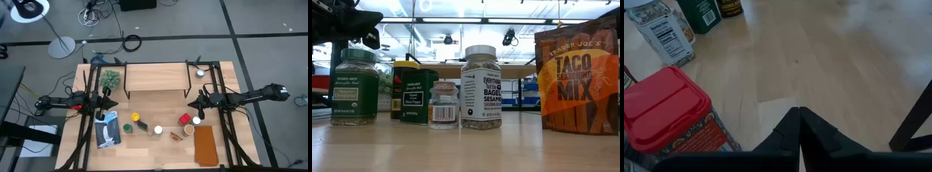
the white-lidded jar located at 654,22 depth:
0.229 m
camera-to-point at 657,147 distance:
0.103 m
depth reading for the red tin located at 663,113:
0.112 m
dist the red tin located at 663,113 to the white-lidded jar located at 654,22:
0.174 m
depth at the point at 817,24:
0.316 m
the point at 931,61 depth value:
0.225 m
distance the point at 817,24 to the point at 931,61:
0.173 m
